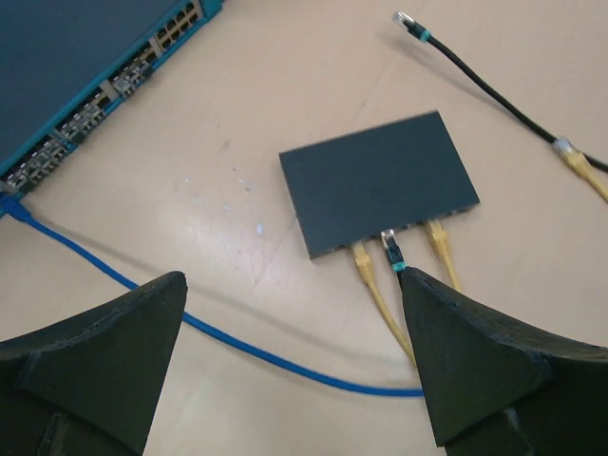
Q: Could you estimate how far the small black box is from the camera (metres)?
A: About 0.332 m.
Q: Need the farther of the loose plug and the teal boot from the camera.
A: The loose plug.
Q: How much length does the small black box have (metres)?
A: Roughly 0.156 m.
